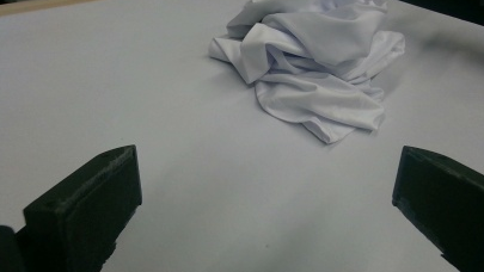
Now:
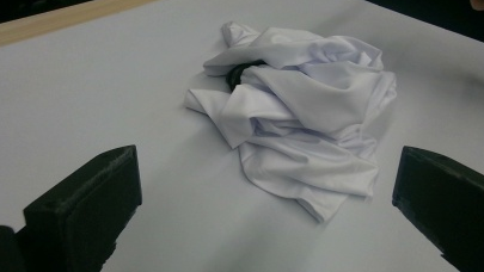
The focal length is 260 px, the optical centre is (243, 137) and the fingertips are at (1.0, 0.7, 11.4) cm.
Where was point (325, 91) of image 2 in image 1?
[333, 22]
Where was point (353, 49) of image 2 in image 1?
[360, 0]
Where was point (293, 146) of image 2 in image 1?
[303, 78]
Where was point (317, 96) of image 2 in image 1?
[326, 27]
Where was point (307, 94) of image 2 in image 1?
[317, 27]
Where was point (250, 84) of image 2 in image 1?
[268, 25]
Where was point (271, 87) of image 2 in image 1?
[286, 25]
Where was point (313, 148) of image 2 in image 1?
[322, 82]
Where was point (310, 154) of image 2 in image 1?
[319, 85]
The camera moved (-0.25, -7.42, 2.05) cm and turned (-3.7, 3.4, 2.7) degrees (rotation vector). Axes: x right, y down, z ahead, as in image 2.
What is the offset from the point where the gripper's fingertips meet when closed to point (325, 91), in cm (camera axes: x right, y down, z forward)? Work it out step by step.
Same point in image 1: (333, 22)
Lens distortion: small
Without the rotation = (333, 22) rotated by (3.7, -3.4, -2.7) degrees = (313, 0)
Shift in y = 0 - 91 = -91 px
Pixels from centre = 0 - 137 = -137 px
Depth = (focal length * move down - pixels from centre * move ahead) / shift = (260 * (-7.42) - (-137) * 2.05) / (-91) = (-1929.2 - (-280.85)) / (-91) = -1648.35 / (-91) = 18.1 cm
Right of the camera = (x - centre x) * depth / focal length = (325 - 243) * 18.1 / 260 = 5.7 cm
Down from the camera = (y - centre y) * depth / focal length = (91 - 137) * 18.1 / 260 = -3.2 cm
Offset = (right, down, depth) - fingertips = (5.7, -3.2, 18.1) - (1.0, 0.7, 11.4) = (4.7, -3.9, 6.7) cm
Is that point where the fingertips would close? no
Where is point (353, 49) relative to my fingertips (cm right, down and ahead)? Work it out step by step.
Same point in image 1: (360, 0)
Lens distortion: small
Without the rotation = (360, 0) rotated by (3.7, -3.4, -2.7) degrees = (339, -24)
Shift in y = -24 - 49 = -73 px
Pixels from centre = -24 - 137 = -161 px
Depth = (focal length * move down - pixels from centre * move ahead) / shift = (260 * (-7.42) - (-161) * 2.05) / (-73) = (-1929.2 - (-330.05)) / (-73) = -1599.15 / (-73) = 21.9 cm
Right of the camera = (x - centre x) * depth / focal length = (353 - 243) * 21.9 / 260 = 9.3 cm
Down from the camera = (y - centre y) * depth / focal length = (49 - 137) * 21.9 / 260 = -7.4 cm
Offset = (right, down, depth) - fingertips = (9.3, -7.4, 21.9) - (1.0, 0.7, 11.4) = (8.3, -8.1, 10.5) cm
Is that point where the fingertips would close? no
